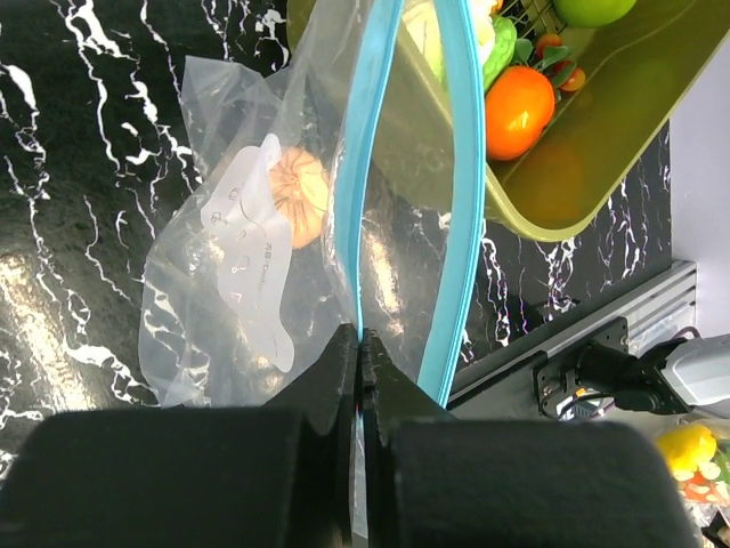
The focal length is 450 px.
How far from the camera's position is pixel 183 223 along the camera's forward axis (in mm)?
346

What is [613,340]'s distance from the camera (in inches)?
25.69

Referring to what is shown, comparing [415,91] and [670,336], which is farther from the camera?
[670,336]

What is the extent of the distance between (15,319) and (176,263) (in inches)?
4.38

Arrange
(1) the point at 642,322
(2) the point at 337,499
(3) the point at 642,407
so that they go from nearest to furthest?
(2) the point at 337,499, (3) the point at 642,407, (1) the point at 642,322

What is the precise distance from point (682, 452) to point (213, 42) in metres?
0.86

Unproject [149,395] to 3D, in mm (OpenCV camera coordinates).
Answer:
(-176, 95, 358)

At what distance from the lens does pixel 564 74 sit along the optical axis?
1.419 ft

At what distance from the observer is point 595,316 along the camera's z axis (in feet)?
2.10

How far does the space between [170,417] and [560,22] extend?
21.73 inches

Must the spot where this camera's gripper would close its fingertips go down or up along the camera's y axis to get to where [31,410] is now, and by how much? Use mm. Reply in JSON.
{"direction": "down", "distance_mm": 77}

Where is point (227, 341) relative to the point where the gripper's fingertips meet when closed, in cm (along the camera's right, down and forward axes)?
(-11.4, 3.4, 22.0)

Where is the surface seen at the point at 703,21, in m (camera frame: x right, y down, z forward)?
(0.291, -0.222, 0.381)

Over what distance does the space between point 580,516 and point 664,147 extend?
789 mm

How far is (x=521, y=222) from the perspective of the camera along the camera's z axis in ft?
0.95

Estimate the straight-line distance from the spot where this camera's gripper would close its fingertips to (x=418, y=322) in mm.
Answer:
338

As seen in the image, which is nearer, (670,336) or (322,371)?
(322,371)

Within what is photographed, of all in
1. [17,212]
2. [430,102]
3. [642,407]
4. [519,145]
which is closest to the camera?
[430,102]

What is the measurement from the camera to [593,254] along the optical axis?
615 mm

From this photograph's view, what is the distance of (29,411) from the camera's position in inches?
12.54

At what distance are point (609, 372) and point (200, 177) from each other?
1.759ft

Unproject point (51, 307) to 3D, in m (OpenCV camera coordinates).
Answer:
(-0.225, 0.021, 0.315)

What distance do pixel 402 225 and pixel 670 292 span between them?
0.55 metres

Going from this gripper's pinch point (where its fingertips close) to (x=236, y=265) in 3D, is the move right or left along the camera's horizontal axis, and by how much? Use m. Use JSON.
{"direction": "left", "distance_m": 0.104}

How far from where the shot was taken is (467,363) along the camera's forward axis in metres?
0.53

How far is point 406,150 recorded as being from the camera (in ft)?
1.13

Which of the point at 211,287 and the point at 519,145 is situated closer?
the point at 211,287
